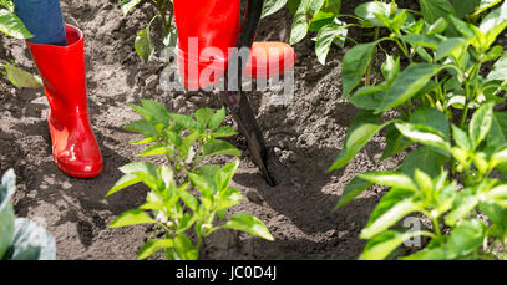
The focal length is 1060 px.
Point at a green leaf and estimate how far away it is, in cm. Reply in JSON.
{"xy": [407, 85], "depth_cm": 157.0}
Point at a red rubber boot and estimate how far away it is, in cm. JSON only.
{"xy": [69, 105], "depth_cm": 199.5}
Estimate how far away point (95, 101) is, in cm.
222.4
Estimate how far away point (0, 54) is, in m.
2.286
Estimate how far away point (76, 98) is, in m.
1.994
